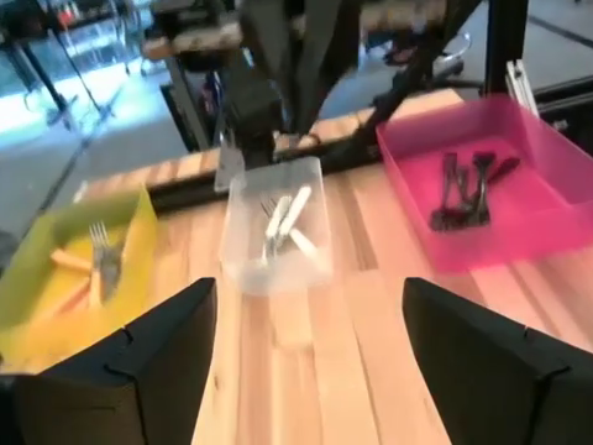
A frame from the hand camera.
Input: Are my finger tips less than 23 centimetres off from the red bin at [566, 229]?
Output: No.
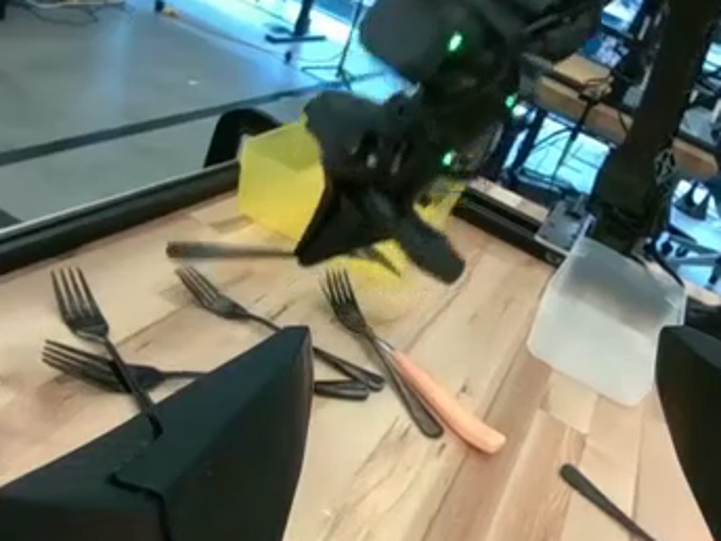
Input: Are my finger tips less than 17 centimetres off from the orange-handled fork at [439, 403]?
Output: No.
